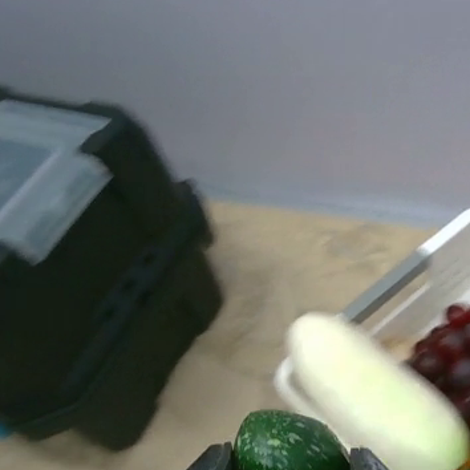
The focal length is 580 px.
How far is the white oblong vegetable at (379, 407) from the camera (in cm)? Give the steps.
True size ≈ 12.6 cm
Opposite edges: (287, 335), (456, 467)
Apparent size = √((456 − 287)² + (467 − 335)²) = 214 px
Depth = focal length × true size ÷ apparent size = 580 × 12.6 ÷ 214 = 34.1 cm
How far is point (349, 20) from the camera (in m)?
0.42
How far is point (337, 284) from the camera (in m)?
0.52
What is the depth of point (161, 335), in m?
0.45
